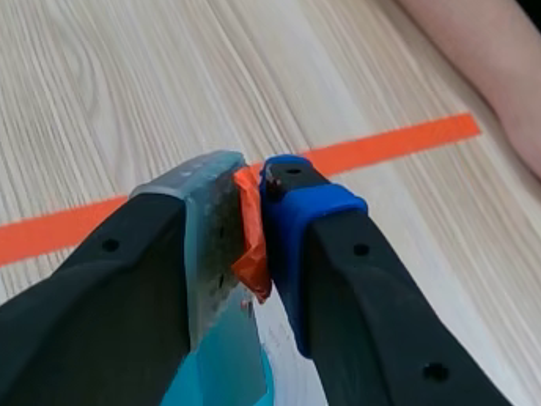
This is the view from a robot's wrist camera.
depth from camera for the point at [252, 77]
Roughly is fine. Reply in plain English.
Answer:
Estimated at 15 inches.
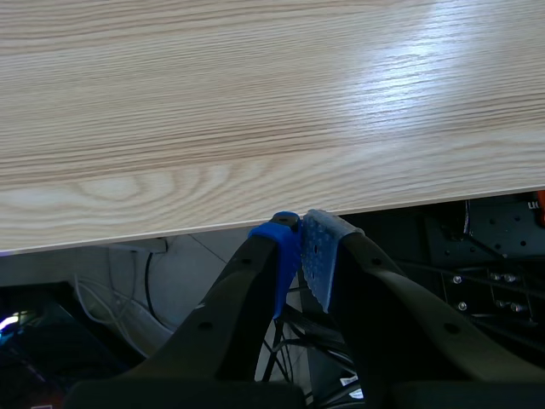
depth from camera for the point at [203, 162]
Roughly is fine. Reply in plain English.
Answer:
Estimated at 7 inches.
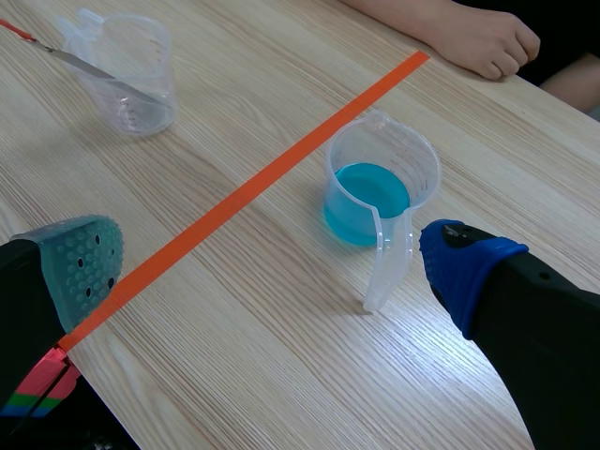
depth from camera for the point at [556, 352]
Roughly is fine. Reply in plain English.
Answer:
Estimated at 3 inches.
